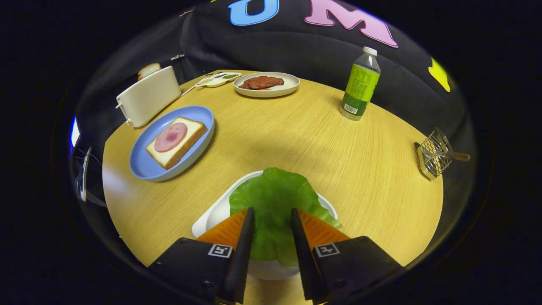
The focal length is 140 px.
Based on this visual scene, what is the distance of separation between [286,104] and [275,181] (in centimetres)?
22.5

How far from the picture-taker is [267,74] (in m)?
0.408

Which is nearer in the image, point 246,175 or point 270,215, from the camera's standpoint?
point 270,215

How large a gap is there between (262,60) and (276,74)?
0.214 metres

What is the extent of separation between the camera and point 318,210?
5.40 inches

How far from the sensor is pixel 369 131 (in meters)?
0.254

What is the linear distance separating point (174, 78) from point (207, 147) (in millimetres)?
376

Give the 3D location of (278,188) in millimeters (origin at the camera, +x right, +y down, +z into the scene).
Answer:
(4, 39, 154)

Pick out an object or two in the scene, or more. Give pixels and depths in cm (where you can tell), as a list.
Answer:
- ham-topped bread (177, 141): 19.0 cm
- flat green lettuce leaf (272, 203): 14.3 cm
- blue plate (146, 167)

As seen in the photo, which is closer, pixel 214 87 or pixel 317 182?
pixel 317 182

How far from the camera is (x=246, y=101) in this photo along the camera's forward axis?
0.314 metres

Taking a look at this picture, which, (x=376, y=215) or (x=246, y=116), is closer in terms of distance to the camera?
(x=376, y=215)

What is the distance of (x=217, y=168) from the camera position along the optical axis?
189mm

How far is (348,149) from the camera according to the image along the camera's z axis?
8.49 inches

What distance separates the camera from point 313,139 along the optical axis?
22.8cm

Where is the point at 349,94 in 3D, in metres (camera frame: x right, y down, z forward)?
(0.155, -0.151, 0.227)

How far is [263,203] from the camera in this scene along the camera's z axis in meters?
0.144

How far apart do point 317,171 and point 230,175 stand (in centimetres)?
12.0
